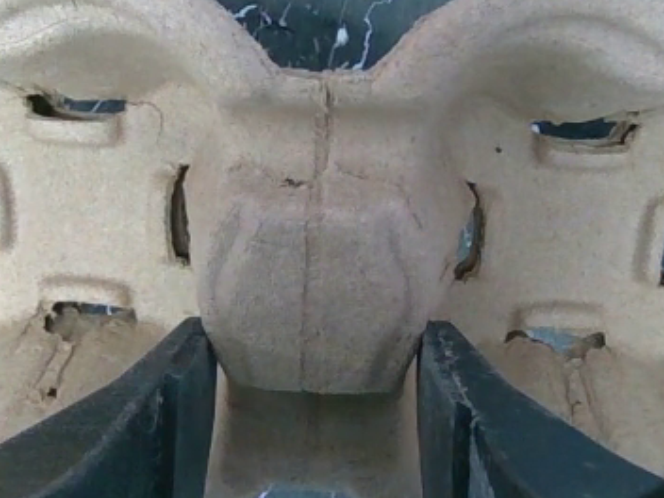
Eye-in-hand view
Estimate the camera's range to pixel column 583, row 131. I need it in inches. 6.2 inches or so.
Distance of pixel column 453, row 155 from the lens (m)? Looks like 0.151 metres.
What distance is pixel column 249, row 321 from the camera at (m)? Pixel column 249, row 321 sits about 0.133 metres away.
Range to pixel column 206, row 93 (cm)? About 12.6 centimetres from the camera.
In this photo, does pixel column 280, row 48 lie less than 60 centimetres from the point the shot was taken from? Yes.
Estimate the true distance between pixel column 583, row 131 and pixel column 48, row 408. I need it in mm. Approximately 119 millimetres.
